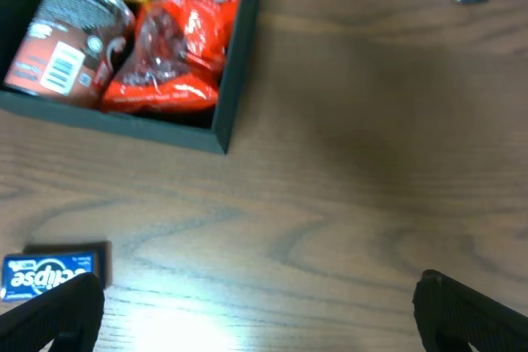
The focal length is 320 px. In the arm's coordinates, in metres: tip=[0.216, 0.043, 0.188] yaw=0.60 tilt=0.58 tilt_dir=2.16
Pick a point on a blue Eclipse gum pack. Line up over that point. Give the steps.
Blue Eclipse gum pack: at (34, 272)
Spot straight below the gripper: (256, 249)
Gap right in the picture ≈ -0.185 m
Gap up in the picture ≈ -0.019 m
Picture right, in the arm's axes = (cos(yaw), sin(yaw)) = (cos(0.60), sin(0.60)) = (0.825, 0.565)
Picture up, in the arm's axes = (-sin(yaw), cos(yaw)) = (-0.565, 0.825)
Move = gap right × picture right + gap up × picture up = -0.185 × (0.825, 0.565) + (-0.019) × (-0.565, 0.825) = (-0.142, -0.120) m
Target = tip + move = (0.216, 0.043) + (-0.142, -0.120) = (0.074, -0.077) m
Length of the move = √((-0.142)² + (-0.120)²) = 0.186 m
Lined up before moving (within 0.02 m)? 0.186 ≥ 0.02, so no
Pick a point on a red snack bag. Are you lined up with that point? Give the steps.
Red snack bag: at (164, 81)
Spot straight below the gripper: (256, 249)
Gap right in the picture ≈ -0.072 m
Gap up in the picture ≈ 0.133 m
Picture right, in the arm's axes = (cos(yaw), sin(yaw)) = (cos(0.60), sin(0.60)) = (0.825, 0.565)
Picture up, in the arm's axes = (-sin(yaw), cos(yaw)) = (-0.565, 0.825)
Move = gap right × picture right + gap up × picture up = -0.072 × (0.825, 0.565) + 0.133 × (-0.565, 0.825) = (-0.135, 0.069) m
Target = tip + move = (0.216, 0.043) + (-0.135, 0.069) = (0.081, 0.112) m
Length of the move = √((-0.135)² + 0.069²) = 0.152 m
Lined up (within 0.02 m)? 0.152 ≥ 0.02, so no
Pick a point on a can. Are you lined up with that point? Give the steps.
Can: at (74, 43)
Spot straight below the gripper: (256, 249)
Gap right in the picture ≈ -0.137 m
Gap up in the picture ≈ 0.156 m
Picture right, in the arm's axes = (cos(yaw), sin(yaw)) = (cos(0.60), sin(0.60)) = (0.825, 0.565)
Picture up, in the arm's axes = (-sin(yaw), cos(yaw)) = (-0.565, 0.825)
Move = gap right × picture right + gap up × picture up = -0.137 × (0.825, 0.565) + 0.156 × (-0.565, 0.825) = (-0.201, 0.051) m
Target = tip + move = (0.216, 0.043) + (-0.201, 0.051) = (0.015, 0.094) m
Length of the move = √((-0.201)² + 0.051²) = 0.207 m
Lined up (within 0.02 m)? 0.207 ≥ 0.02, so no
